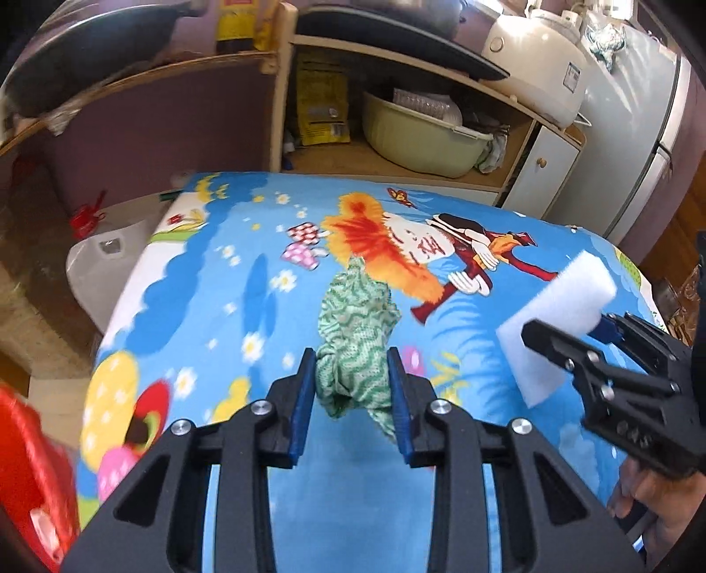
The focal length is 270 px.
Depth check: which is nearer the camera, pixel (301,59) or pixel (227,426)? Pixel (227,426).
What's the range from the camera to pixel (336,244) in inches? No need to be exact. Approx. 10 in.
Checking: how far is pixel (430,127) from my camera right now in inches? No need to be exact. Approx. 14 in.
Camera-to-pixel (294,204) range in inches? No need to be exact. Approx. 11 in.
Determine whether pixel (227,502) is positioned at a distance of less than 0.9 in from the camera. No.
